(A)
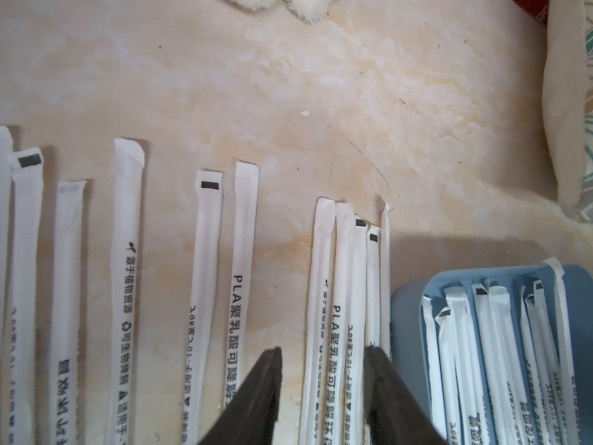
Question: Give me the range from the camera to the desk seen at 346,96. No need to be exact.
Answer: approx. 8 inches

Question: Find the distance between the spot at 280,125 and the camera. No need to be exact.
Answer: approx. 7 inches

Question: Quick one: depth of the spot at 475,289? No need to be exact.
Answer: approx. 8 inches

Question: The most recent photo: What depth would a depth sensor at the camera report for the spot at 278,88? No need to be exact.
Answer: approx. 7 inches

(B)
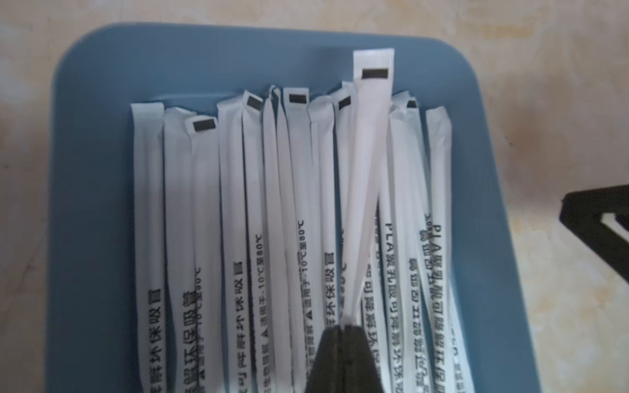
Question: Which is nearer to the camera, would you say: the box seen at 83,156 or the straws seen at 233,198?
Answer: the box

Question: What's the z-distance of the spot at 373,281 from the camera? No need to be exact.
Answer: approx. 6 inches

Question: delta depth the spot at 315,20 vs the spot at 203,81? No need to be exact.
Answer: approx. 1 inch

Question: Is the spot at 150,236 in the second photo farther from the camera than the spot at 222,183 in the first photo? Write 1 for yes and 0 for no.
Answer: 0

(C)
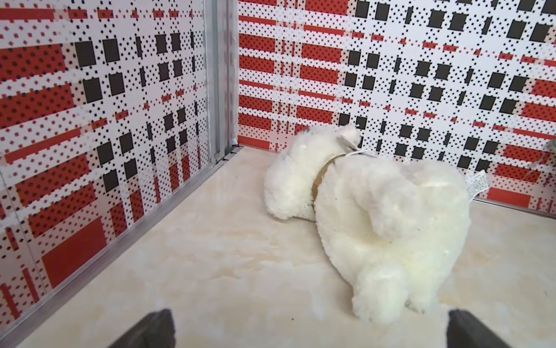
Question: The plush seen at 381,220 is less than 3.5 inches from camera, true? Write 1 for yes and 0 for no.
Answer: 0

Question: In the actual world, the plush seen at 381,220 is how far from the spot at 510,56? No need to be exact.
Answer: approx. 14 inches

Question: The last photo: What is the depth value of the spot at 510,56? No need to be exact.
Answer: approx. 15 inches

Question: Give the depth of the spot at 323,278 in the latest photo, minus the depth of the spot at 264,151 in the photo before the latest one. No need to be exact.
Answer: 6 inches

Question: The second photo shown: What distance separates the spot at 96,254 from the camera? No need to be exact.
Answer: approx. 5 inches

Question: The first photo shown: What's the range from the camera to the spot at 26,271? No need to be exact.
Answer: approx. 5 inches

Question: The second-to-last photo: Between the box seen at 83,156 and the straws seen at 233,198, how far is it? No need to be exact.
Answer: approx. 2 inches

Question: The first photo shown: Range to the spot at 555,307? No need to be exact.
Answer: approx. 8 inches

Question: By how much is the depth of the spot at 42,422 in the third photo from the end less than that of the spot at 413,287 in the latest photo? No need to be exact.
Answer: 6 inches

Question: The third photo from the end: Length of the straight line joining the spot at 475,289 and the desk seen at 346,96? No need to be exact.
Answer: approx. 7 inches

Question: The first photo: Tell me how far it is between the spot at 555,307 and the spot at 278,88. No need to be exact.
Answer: approx. 11 inches

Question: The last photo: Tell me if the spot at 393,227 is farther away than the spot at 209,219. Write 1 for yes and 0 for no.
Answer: 0

